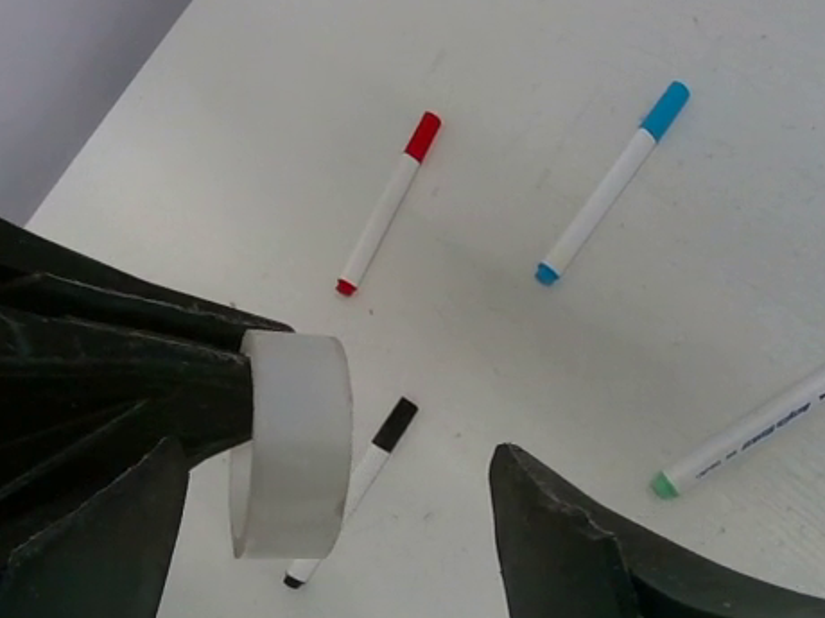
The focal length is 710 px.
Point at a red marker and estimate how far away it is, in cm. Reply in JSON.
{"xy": [420, 144], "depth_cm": 42.6}
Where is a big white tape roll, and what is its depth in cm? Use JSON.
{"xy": [291, 472], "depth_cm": 13.7}
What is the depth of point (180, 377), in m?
0.145
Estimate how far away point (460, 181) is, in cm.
41.4
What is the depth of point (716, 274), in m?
0.334
